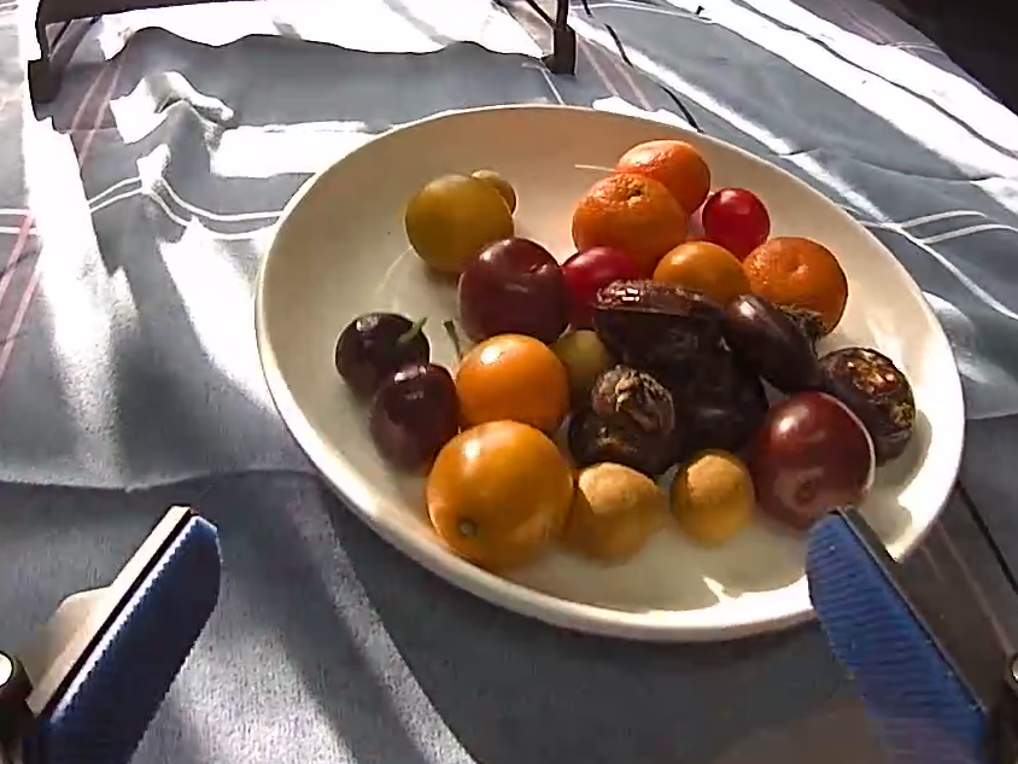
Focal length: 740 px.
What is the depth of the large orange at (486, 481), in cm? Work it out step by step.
True size ≈ 3.8 cm
Endpoints: (448, 443), (551, 546)
Size in pixels = √((551 - 448)² + (546 - 443)²) = 146 px
Depth = focal length × true size / size in pixels = 740 × 3.8 / 146 = 19.3 cm
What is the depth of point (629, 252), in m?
0.274
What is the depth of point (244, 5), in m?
0.482
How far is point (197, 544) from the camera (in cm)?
10.1
